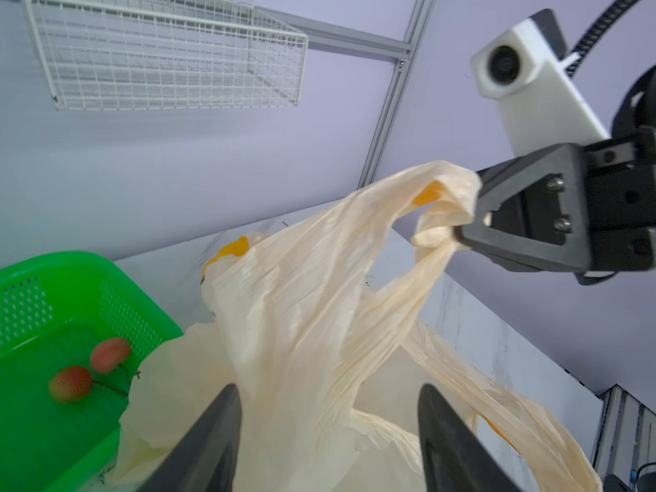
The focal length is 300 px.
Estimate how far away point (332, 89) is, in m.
0.673
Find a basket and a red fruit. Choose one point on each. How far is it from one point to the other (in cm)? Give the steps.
Basket: at (6, 445), depth ~ 32.1 cm
Red fruit: at (71, 384), depth ~ 34.9 cm
Offset in the image plane ~ 6.7 cm
Depth offset = 34.9 - 32.1 = 2.8 cm
Distance = sqrt(offset in the image plane**2 + depth offset**2) = sqrt(6.7**2 + 2.8**2) = 7.3 cm
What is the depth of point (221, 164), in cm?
59.5
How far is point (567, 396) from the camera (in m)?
0.557
